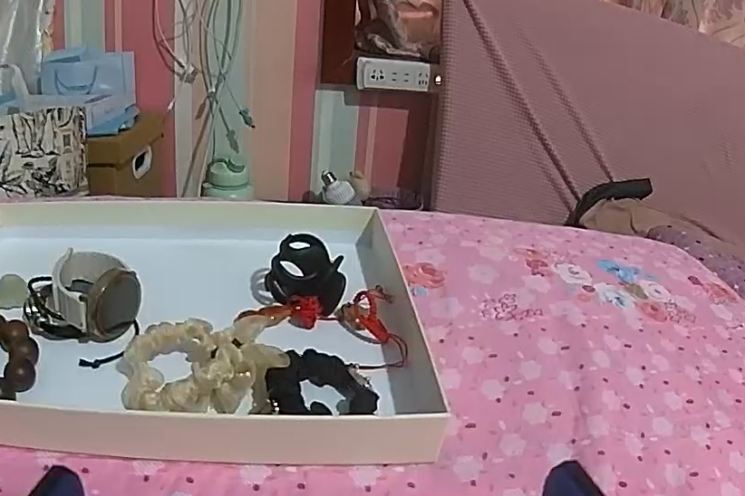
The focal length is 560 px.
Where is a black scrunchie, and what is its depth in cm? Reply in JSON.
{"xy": [316, 367], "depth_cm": 30.2}
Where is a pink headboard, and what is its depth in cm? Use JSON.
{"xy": [568, 94], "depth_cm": 95.1}
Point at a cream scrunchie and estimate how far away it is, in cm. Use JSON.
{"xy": [230, 359], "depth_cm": 27.9}
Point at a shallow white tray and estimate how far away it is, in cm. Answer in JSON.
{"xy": [200, 253], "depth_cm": 43.2}
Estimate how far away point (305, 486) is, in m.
0.25
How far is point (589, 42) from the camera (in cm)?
91.9
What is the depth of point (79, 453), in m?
0.25
